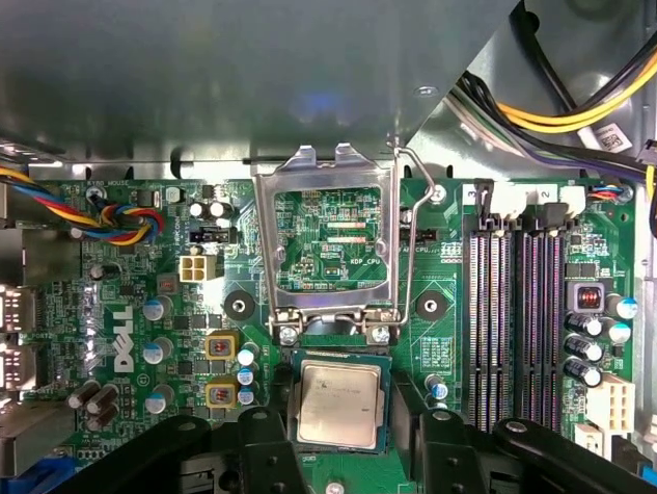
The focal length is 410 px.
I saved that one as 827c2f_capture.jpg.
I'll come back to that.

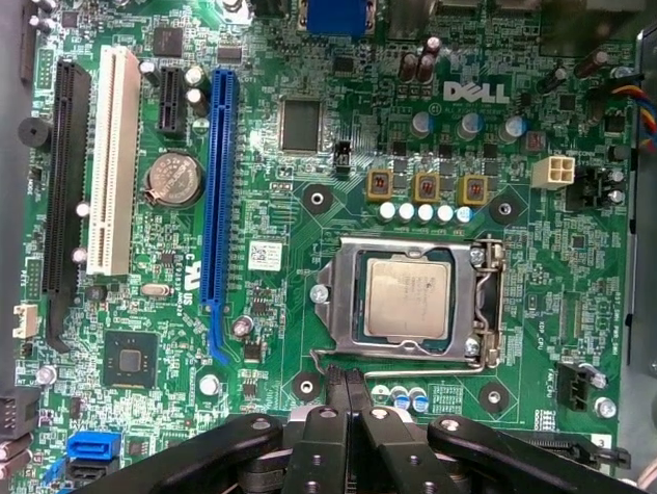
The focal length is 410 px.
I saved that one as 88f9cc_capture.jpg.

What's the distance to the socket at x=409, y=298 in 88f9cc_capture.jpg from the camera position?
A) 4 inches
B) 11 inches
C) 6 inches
C
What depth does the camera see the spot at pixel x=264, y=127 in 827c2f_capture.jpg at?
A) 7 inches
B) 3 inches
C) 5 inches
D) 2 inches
C
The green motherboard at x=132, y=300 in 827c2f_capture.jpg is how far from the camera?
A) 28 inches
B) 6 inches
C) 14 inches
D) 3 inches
B
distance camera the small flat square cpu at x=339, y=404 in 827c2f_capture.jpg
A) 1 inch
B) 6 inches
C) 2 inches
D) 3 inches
B
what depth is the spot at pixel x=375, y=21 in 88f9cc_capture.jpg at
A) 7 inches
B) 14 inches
A
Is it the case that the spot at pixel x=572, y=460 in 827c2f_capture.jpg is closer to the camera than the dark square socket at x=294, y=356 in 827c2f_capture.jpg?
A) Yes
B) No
A
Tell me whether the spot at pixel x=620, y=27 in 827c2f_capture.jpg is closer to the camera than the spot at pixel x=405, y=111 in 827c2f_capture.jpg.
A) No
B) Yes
A
